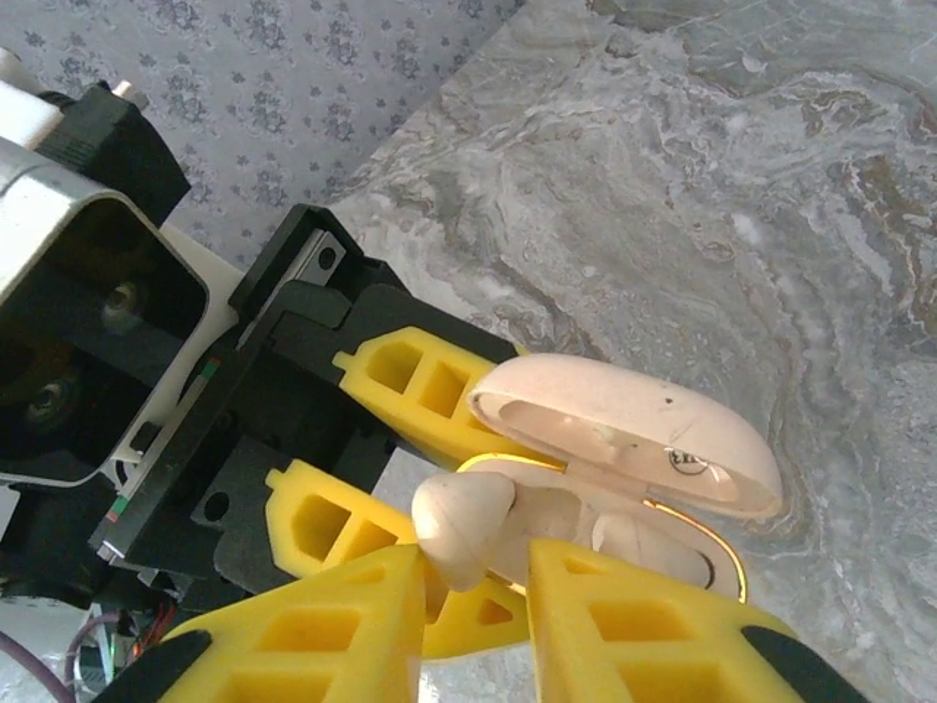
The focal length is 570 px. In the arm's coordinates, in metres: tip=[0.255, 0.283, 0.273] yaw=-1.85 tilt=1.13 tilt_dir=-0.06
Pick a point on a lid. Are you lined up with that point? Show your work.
Lid: at (606, 418)
Spot straight below the gripper: (476, 568)
Gap right in the image ≈ 0.026 m
Gap up in the image ≈ 0.017 m
Image right, in the arm's axes = (cos(yaw), sin(yaw)) = (cos(-1.85), sin(-1.85)) = (-0.276, -0.961)
Image up, in the arm's axes = (-sin(yaw), cos(yaw)) = (0.961, -0.276)
Move = gap right × image right + gap up × image up = 0.026 × (-0.276, -0.961) + 0.017 × (0.961, -0.276) = (0.009, -0.030) m
New position = tip + move = (0.255, 0.283) + (0.009, -0.030) = (0.264, 0.253) m
Distance to move = √(0.009² + (-0.030)²) = 0.031 m
Lined up (within 0.02 m)? 0.031 ≥ 0.02, so no
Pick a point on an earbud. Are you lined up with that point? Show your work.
Earbud: at (460, 508)
Spot straight below the gripper: (476, 568)
Gap right in the image ≈ 0.002 m
Gap up in the image ≈ 0.006 m
Image right, in the arm's axes = (cos(yaw), sin(yaw)) = (cos(-1.85), sin(-1.85)) = (-0.276, -0.961)
Image up, in the arm's axes = (-sin(yaw), cos(yaw)) = (0.961, -0.276)
Move = gap right × image right + gap up × image up = 0.002 × (-0.276, -0.961) + 0.006 × (0.961, -0.276) = (0.005, -0.004) m
New position = tip + move = (0.255, 0.283) + (0.005, -0.004) = (0.260, 0.279) m
Distance to move = √(0.005² + (-0.004)²) = 0.006 m
Lined up (within 0.02 m)? 0.006 < 0.02, so yes
